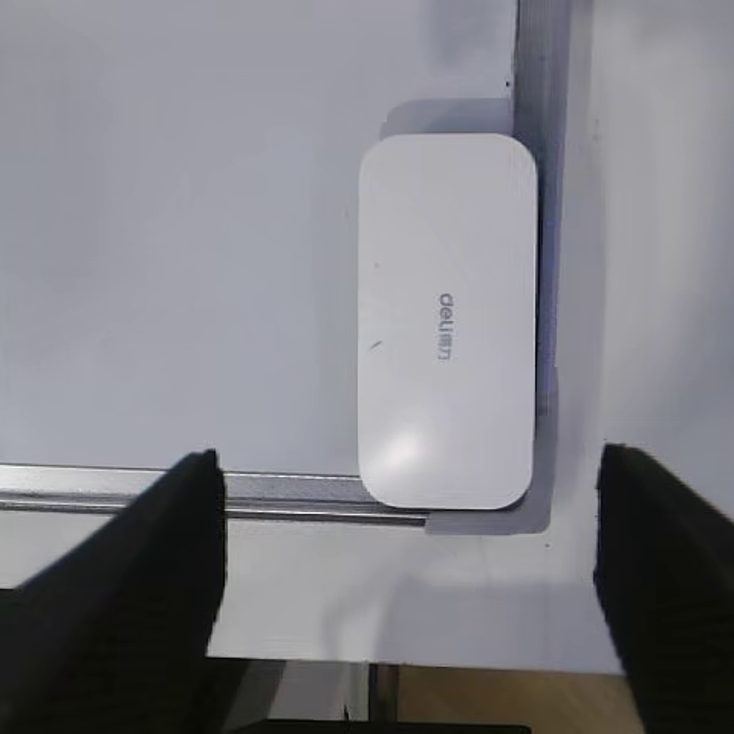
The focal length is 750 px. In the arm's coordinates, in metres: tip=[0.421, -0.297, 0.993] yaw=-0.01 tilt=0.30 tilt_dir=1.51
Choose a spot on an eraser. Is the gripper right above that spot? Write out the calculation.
Eraser: at (448, 321)
Where the gripper would land: (393, 363)
Error right in the picture ≈ 0.019 m
Error up in the picture ≈ 0.014 m
Picture right, in the arm's axes = (cos(yaw), sin(yaw)) = (cos(-0.01), sin(-0.01)) = (1.000, -0.010)
Picture up, in the arm's axes = (-sin(yaw), cos(yaw)) = (0.010, 1.000)
Move = error right × picture right + error up × picture up = 0.019 × (1.000, -0.010) + 0.014 × (0.010, 1.000) = (0.019, 0.014) m
New position = tip + move = (0.421, -0.297) + (0.019, 0.014) = (0.440, -0.283) m
Distance to move = √(0.019² + 0.014²) = 0.024 m
Lined up (within 0.02 m)? 0.024 ≥ 0.02, so no
